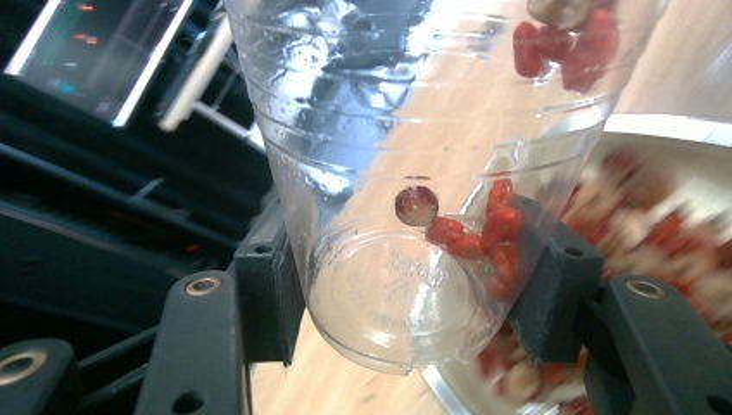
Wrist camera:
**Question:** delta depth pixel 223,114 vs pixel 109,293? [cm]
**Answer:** 67.5

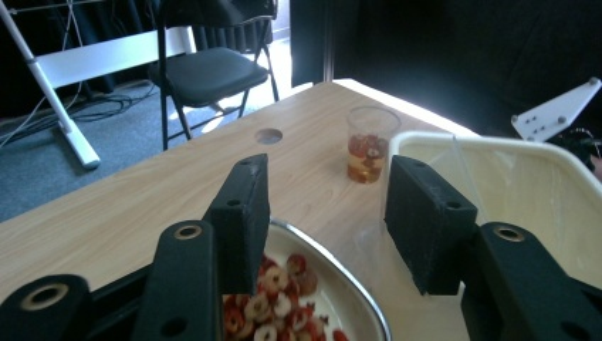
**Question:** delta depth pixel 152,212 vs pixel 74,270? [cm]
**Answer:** 6.6

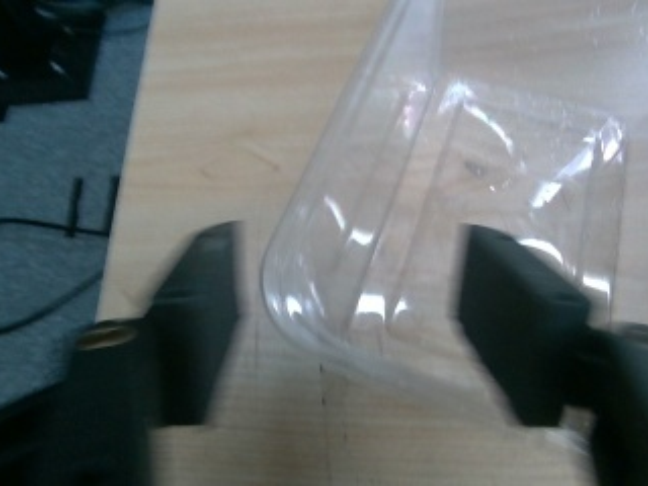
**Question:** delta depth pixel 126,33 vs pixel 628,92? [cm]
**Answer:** 88.9

